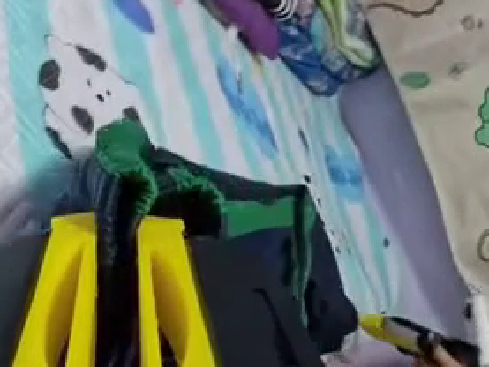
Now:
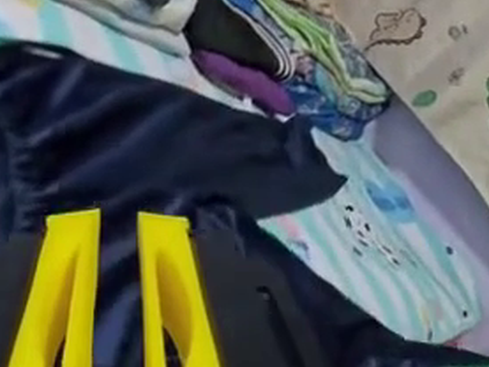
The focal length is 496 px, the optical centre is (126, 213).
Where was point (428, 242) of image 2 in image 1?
[368, 229]
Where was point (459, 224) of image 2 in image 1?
[399, 217]
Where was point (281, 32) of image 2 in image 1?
out of view
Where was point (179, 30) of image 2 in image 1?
out of view
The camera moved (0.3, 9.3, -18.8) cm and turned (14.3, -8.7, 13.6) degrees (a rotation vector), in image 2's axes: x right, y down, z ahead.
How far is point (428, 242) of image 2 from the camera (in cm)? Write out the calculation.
Match in image 1: (368, 229)
Lens distortion: too large to triangulate
Depth by eye ≈ 150.8 cm
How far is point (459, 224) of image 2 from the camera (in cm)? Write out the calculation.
Match in image 1: (399, 217)
Lens distortion: too large to triangulate
Depth by eye ≈ 152.5 cm
